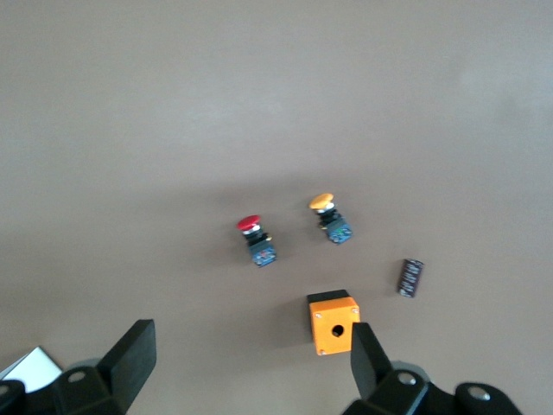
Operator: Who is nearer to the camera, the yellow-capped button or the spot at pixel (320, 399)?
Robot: the yellow-capped button
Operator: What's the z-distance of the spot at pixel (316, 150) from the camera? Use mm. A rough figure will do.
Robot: 537 millimeters
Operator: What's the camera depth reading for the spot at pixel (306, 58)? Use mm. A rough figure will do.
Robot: 508 millimeters
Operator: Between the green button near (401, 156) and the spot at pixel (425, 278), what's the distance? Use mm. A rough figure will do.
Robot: I can't tell, because I don't see any green button.
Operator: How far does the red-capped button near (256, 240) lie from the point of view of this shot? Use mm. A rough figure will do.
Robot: 533 millimeters
